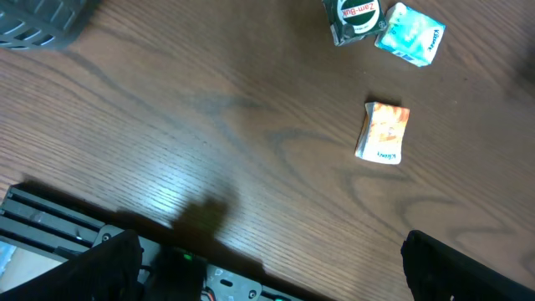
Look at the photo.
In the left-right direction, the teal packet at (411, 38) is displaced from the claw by 178 mm to the right.
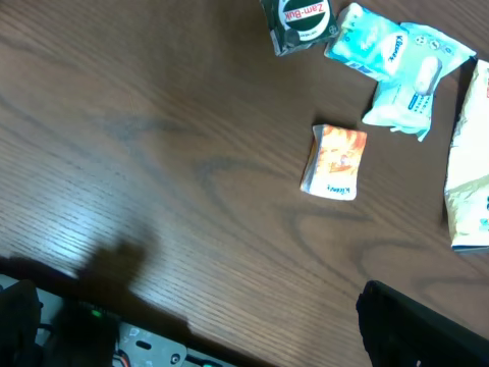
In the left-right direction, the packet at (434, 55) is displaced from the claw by 254 mm to the right.
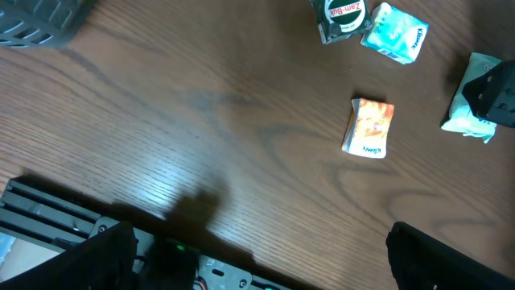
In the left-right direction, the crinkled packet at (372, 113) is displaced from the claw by 147 mm to the right.
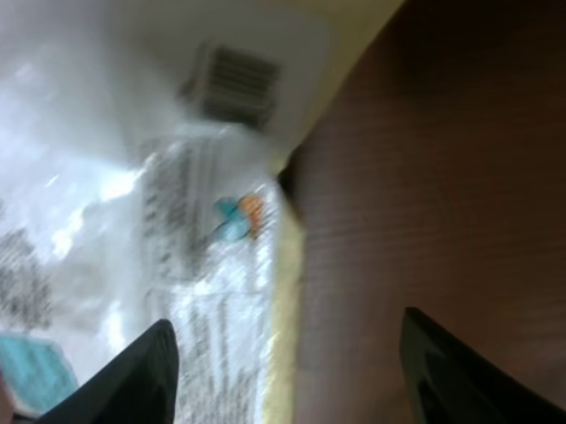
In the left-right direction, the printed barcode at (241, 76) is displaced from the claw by 12 mm to the left.
